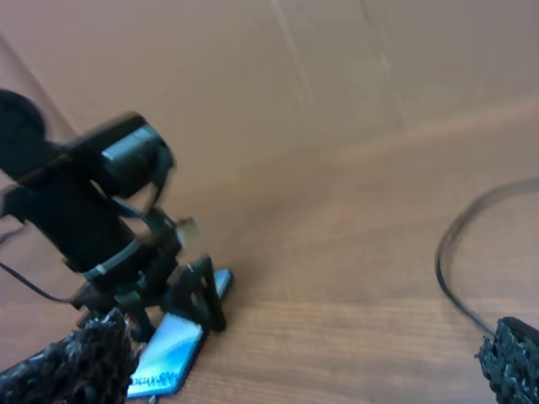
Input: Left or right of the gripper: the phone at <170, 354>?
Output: left
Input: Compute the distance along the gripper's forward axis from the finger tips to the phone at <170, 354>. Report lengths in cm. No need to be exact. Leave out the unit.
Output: 20
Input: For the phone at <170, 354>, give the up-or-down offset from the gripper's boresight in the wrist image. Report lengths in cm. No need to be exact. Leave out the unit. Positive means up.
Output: -23
